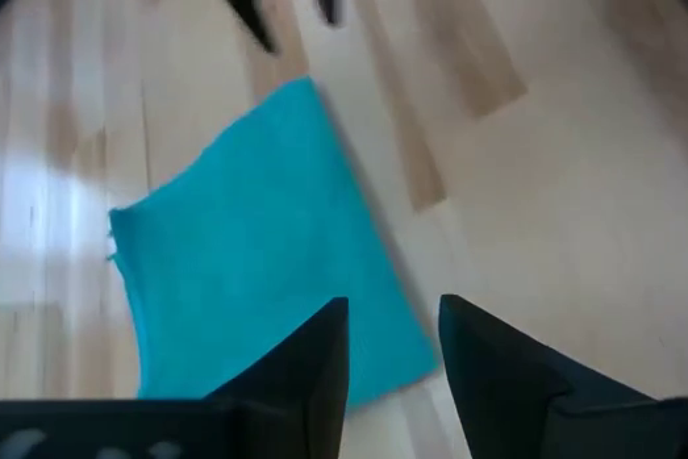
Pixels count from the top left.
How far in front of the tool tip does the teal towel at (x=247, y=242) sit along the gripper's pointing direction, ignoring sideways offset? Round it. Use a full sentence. The along-axis distance from the fingertips to the teal towel at (x=247, y=242) works out to 0.10 m.
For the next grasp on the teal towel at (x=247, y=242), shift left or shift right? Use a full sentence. For alignment with the teal towel at (x=247, y=242), the direction of travel is left.
